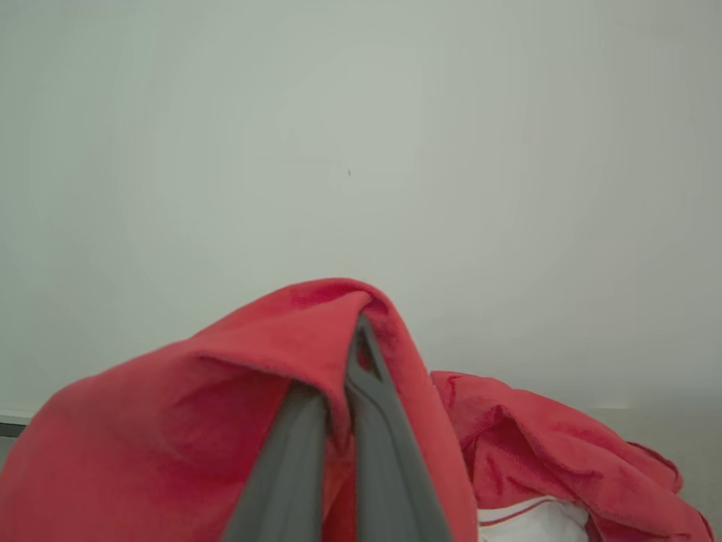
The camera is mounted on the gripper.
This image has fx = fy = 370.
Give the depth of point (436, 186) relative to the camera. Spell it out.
Twenty-three inches
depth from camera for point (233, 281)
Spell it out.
Twenty-five inches
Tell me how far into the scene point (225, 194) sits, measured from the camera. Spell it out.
Twenty-three inches
